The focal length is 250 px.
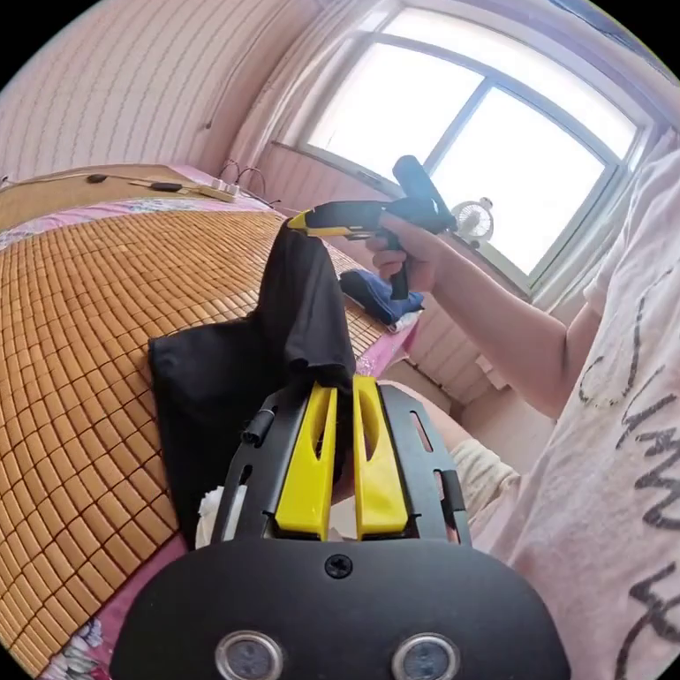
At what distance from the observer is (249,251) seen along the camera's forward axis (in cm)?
72.9

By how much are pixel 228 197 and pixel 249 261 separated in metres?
0.665

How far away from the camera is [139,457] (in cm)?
20.8

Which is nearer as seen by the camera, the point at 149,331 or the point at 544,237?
the point at 149,331

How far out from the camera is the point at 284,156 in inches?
65.30

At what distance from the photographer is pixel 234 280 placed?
571 millimetres

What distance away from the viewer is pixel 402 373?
5.554 ft

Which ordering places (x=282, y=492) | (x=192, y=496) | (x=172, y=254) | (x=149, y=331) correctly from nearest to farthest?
(x=282, y=492) < (x=192, y=496) < (x=149, y=331) < (x=172, y=254)

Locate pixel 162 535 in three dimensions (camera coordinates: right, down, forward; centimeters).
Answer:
(-18.3, 18.7, 16.0)

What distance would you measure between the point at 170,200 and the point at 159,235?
1.399ft

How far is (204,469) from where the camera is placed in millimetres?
233

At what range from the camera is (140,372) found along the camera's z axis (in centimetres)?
28.7

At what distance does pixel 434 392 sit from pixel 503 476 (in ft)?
5.080

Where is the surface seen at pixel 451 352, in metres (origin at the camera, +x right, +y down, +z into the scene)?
(0.768, 0.075, 1.605)

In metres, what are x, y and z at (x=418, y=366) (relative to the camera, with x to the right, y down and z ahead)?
(0.568, 0.182, 1.740)

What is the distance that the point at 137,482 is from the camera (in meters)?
0.187

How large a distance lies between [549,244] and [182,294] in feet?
6.249

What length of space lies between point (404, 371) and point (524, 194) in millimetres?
1484

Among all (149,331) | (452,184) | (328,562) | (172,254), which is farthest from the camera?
(452,184)

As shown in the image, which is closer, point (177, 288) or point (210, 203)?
point (177, 288)

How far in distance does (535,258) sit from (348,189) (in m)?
1.341

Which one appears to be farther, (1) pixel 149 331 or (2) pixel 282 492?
(1) pixel 149 331

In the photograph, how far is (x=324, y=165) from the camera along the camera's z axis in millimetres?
1597
